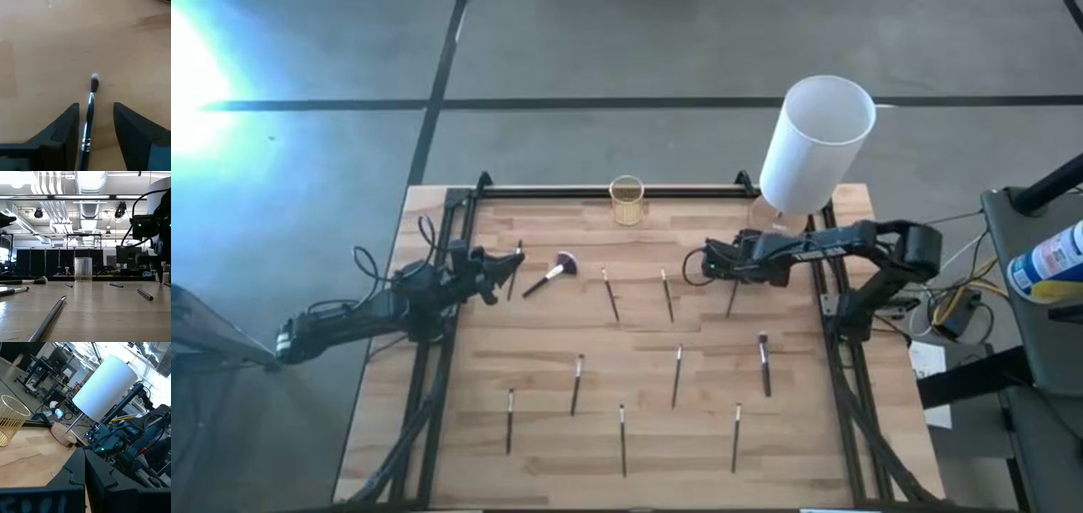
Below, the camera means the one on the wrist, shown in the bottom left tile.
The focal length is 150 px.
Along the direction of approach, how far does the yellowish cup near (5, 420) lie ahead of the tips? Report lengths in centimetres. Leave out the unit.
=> 24.6
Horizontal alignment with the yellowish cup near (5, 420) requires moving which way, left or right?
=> left
